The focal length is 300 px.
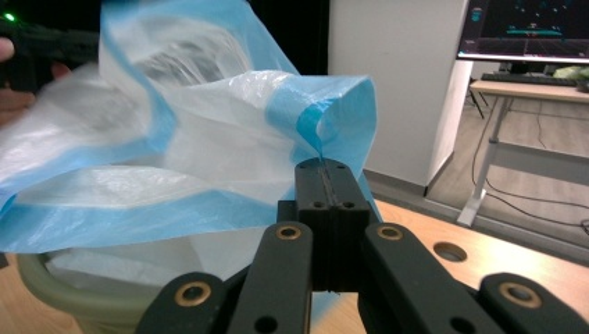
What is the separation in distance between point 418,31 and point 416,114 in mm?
453

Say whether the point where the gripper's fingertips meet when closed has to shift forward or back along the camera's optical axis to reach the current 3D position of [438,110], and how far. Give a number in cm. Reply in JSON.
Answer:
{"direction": "forward", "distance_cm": 158.7}

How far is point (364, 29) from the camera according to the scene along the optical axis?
69.57 inches

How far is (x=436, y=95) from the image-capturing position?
1.68 meters

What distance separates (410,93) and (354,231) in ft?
6.07

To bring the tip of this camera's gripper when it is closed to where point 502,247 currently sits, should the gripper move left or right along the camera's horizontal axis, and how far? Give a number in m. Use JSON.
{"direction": "right", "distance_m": 0.332}

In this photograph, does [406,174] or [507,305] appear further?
[406,174]

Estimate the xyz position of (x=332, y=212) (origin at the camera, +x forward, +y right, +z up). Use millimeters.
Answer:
(76, 10, -12)

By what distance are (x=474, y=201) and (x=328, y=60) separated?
1.23 metres

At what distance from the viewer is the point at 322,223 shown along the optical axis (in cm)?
7.7

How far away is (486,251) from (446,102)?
145.2 centimetres

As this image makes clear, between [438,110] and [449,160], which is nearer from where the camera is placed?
[438,110]

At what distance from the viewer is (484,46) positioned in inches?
59.87

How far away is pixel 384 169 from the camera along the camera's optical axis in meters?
1.98

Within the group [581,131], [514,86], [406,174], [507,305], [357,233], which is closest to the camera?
[507,305]

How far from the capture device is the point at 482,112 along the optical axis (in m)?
3.71

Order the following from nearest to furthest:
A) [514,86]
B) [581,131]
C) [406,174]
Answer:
[514,86]
[406,174]
[581,131]

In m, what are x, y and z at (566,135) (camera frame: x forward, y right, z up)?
(2.950, 2.677, 0.302)

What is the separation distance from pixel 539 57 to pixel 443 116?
1.623 feet

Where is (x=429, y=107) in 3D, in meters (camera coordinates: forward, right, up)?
(1.717, 0.776, 0.334)

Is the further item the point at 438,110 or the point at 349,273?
the point at 438,110

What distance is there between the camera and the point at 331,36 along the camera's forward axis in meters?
1.90

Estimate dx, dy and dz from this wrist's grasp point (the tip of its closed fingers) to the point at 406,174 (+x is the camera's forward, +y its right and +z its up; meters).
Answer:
(1.795, 0.702, -0.045)

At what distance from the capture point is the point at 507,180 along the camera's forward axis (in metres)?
2.07

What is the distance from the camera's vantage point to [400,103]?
5.890 feet

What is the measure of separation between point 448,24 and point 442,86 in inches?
12.37

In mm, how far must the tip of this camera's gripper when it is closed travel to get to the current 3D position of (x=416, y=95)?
1815
